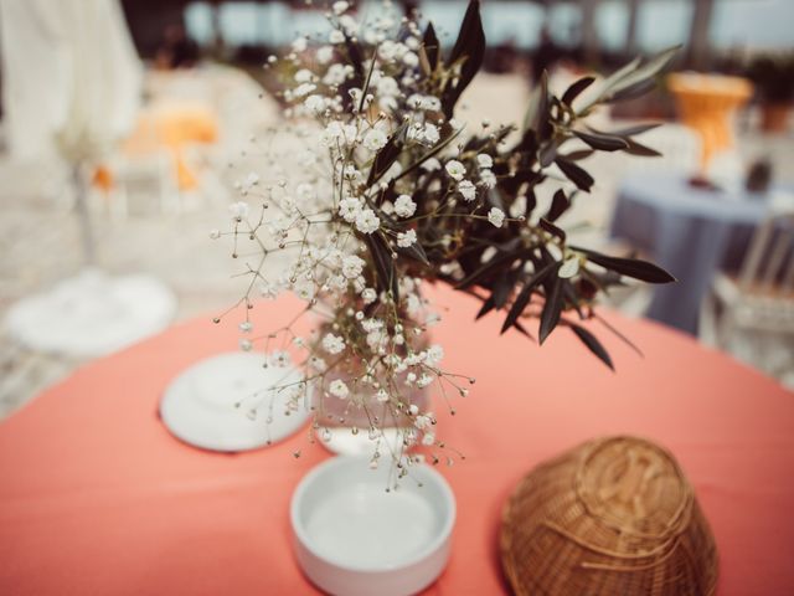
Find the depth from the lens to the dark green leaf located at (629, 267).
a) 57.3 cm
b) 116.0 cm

a

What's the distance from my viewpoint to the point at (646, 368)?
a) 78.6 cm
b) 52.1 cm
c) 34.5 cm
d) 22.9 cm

a

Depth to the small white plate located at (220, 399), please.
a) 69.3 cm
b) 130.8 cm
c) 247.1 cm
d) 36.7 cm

a

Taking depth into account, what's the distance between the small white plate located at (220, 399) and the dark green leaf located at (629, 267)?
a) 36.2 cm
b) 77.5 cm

a

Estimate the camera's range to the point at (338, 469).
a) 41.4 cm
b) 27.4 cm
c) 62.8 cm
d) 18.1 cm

c

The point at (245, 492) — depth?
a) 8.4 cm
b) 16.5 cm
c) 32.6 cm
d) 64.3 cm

d

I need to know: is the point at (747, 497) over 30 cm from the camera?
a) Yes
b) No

a

